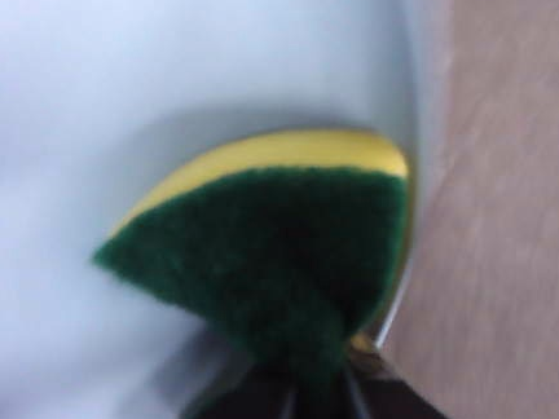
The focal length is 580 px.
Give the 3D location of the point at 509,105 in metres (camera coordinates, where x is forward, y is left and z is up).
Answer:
(0.343, -0.137, 0.062)

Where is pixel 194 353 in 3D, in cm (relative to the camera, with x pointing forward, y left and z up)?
(16.7, 2.4, -4.1)

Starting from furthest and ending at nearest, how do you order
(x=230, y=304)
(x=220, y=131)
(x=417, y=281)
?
(x=417, y=281)
(x=220, y=131)
(x=230, y=304)

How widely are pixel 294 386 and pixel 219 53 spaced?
88mm

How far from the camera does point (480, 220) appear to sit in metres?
0.32

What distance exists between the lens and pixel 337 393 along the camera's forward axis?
0.10 metres

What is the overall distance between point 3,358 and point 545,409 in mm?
273

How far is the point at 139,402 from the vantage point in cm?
16.3

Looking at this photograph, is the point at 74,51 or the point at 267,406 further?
the point at 74,51

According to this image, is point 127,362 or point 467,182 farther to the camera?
point 467,182

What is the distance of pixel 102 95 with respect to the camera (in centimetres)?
14.4

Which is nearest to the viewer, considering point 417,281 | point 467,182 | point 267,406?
point 267,406

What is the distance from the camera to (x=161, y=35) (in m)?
0.14

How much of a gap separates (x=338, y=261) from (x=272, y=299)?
1.7 cm

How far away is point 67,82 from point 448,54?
10.05 inches

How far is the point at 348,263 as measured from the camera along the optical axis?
5.03 inches

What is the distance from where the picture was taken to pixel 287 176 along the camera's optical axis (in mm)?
141

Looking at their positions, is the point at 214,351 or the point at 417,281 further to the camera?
the point at 417,281

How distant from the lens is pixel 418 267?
0.30 meters

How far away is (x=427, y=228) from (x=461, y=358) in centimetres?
7.1

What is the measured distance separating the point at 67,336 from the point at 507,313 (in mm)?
241

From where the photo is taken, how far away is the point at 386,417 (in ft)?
0.29

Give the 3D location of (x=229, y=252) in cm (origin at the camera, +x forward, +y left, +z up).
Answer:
(13.1, 1.1, -1.0)
